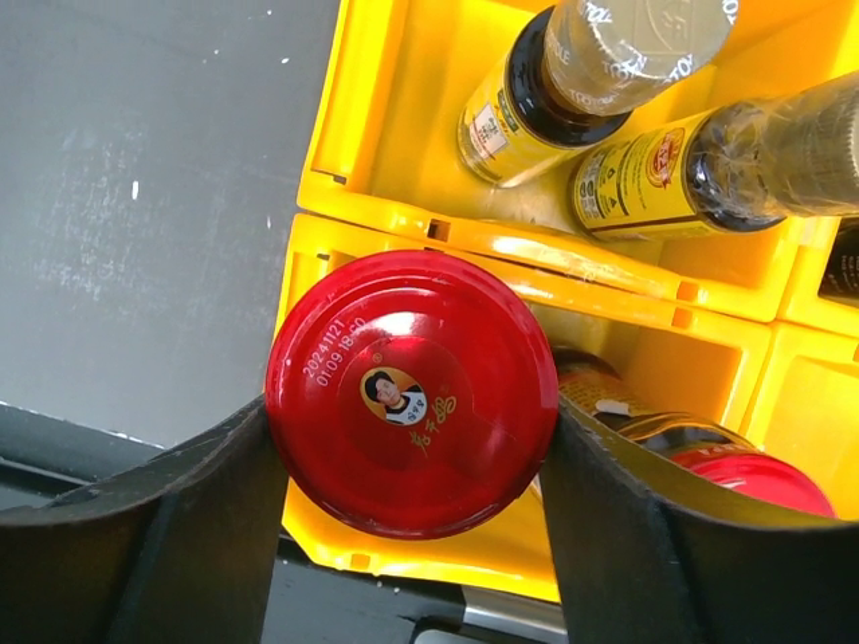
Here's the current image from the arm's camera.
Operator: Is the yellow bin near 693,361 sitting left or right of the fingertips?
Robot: right
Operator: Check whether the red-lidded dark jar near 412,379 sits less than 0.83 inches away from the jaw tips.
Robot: no
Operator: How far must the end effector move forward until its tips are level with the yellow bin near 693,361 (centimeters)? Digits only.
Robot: 4
